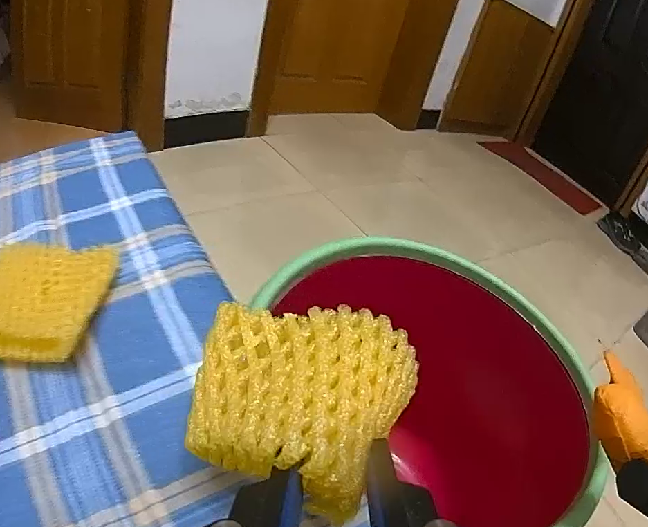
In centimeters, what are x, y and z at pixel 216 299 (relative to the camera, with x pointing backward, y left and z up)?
(-21.6, 5.6, -1.7)

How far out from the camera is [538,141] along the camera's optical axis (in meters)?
2.590

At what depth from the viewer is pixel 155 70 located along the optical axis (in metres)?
1.300

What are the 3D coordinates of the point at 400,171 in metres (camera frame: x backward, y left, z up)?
(-1.742, -0.312, 0.391)

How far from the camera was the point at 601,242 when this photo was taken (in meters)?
1.769

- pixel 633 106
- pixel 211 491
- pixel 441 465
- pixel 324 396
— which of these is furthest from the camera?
pixel 633 106

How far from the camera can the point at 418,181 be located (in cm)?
170.8

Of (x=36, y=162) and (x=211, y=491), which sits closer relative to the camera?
(x=211, y=491)

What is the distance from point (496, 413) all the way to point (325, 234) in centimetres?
97.1

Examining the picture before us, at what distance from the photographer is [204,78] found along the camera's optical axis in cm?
143.7

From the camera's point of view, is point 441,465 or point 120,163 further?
point 441,465

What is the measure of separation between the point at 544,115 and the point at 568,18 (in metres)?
0.734

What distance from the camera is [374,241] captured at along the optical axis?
0.315 meters

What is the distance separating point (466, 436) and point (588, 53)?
2809 millimetres

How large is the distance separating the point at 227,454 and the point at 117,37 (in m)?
1.732

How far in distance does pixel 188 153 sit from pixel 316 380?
1.569m

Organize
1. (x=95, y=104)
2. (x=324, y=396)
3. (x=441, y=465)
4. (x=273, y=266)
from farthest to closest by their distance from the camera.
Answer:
1. (x=95, y=104)
2. (x=273, y=266)
3. (x=441, y=465)
4. (x=324, y=396)

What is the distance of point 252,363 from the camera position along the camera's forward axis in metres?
0.117

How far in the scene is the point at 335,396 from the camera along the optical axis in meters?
0.114

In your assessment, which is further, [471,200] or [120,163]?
[471,200]

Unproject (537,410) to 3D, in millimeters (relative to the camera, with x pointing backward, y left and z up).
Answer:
(-285, -166, -108)

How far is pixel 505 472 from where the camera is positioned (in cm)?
30.4

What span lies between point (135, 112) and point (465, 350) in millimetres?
1518
